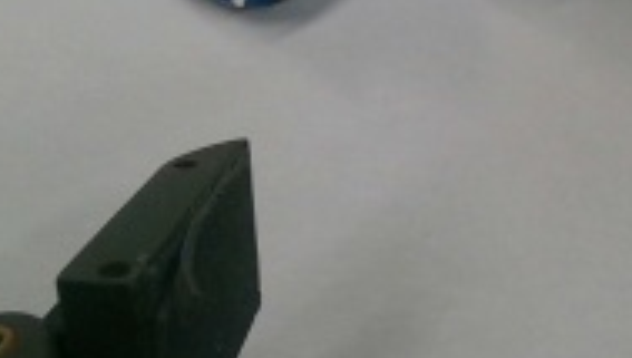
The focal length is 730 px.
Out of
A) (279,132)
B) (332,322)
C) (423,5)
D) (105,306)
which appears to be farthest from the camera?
(423,5)

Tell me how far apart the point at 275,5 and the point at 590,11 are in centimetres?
10.7

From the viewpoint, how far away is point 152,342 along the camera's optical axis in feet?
0.230

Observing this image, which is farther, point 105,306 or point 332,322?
point 332,322

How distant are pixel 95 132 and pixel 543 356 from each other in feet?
0.379

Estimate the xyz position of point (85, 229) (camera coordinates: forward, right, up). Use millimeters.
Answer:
(162, -48, -11)

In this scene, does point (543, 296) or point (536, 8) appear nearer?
point (543, 296)

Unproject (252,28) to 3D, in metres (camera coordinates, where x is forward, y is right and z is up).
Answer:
(0.204, -0.017, 0.041)

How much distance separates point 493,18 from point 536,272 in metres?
0.090

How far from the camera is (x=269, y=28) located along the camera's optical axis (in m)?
0.206

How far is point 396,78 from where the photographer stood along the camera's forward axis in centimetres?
20.3

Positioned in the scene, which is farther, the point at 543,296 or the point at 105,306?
the point at 543,296

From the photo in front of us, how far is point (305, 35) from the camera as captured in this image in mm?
206

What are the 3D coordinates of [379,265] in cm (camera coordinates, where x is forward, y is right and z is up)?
(16.7, 1.5, -2.0)

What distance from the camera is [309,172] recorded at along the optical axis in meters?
0.180

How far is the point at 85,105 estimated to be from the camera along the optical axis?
0.591 feet

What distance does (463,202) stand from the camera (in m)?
0.182

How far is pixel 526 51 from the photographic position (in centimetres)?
21.8

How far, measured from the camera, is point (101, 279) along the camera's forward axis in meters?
0.069

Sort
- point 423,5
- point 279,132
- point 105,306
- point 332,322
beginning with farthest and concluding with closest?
1. point 423,5
2. point 279,132
3. point 332,322
4. point 105,306

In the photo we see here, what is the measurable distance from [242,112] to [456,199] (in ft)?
0.191

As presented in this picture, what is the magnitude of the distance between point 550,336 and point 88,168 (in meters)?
0.112
